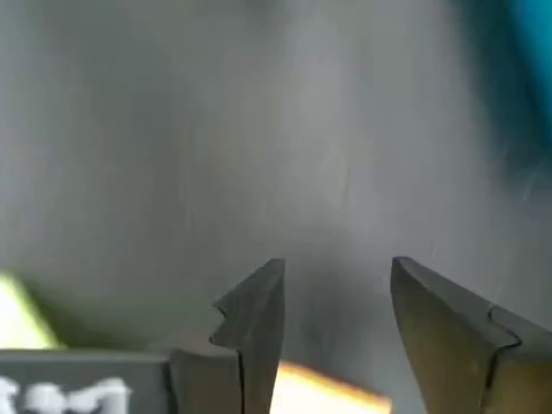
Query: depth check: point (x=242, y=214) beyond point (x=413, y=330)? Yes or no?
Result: yes
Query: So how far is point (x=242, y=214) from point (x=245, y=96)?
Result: 76 millimeters
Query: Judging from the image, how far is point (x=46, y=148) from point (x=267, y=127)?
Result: 143 millimeters
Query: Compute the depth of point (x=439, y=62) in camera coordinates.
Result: 227 millimeters
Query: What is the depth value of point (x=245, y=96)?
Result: 238 millimeters
